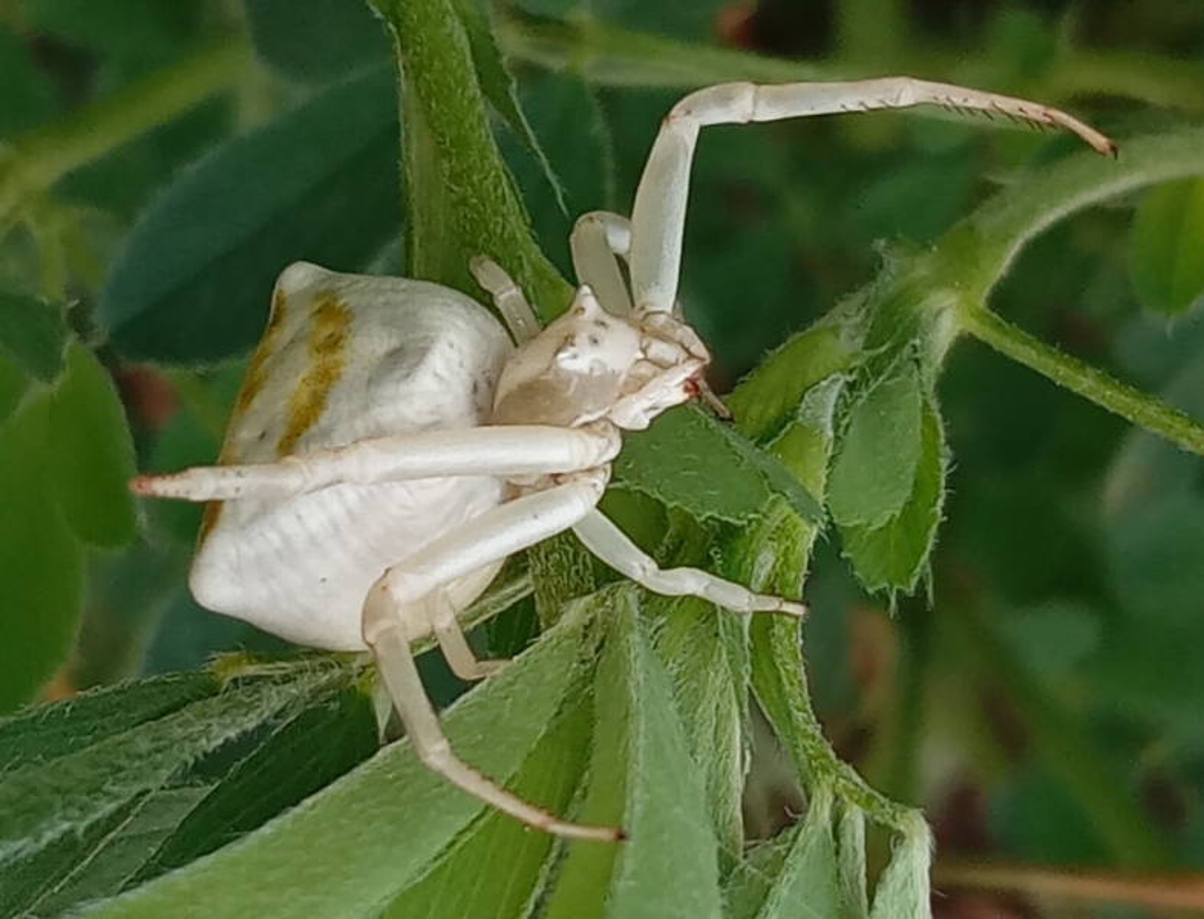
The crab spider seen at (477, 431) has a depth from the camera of 0.04 m.
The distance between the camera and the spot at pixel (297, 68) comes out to 0.05 m.
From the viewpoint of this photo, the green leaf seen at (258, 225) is 0.05 m away.
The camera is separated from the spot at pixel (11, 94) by 0.06 m.
